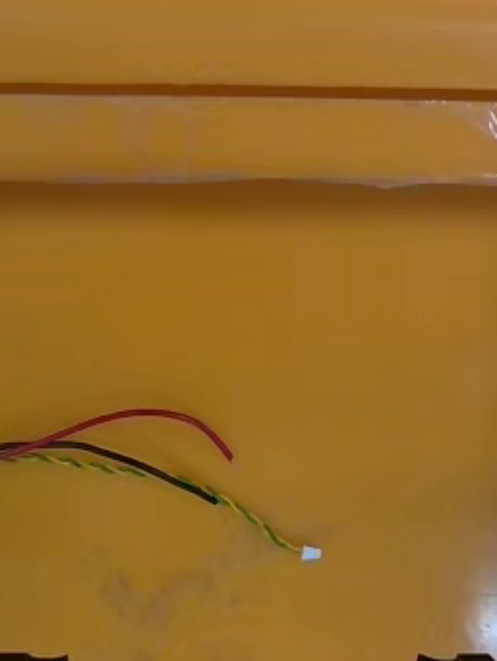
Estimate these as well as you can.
- measured depth of point [312, 629] (centimetres): 25.0
- depth at point [153, 296] (centimetres): 21.5
- point [128, 408] camera range (centimetres): 22.3
- proximity winner point [281, 536] vs point [468, 105]: point [468, 105]
- point [403, 629] camera distance (centimetres): 25.3
